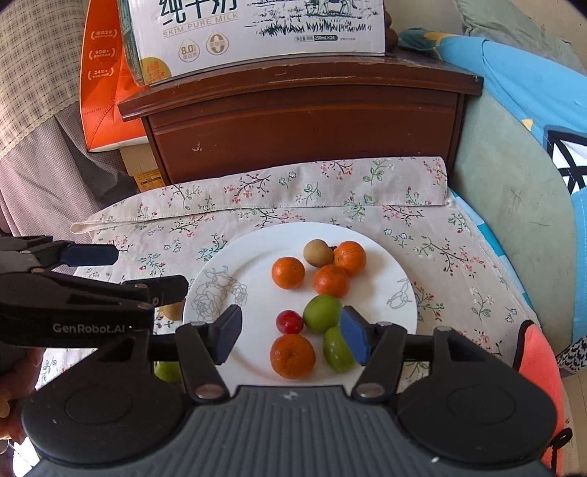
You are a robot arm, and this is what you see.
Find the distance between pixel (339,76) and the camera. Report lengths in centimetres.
about 26.8 centimetres
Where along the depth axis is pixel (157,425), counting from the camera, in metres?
about 0.042 metres
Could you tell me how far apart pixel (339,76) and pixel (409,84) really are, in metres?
about 0.091 metres
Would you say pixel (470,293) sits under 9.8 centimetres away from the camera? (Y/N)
N
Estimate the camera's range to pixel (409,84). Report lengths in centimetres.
about 27.0 centimetres
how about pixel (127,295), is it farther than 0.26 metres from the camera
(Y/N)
N
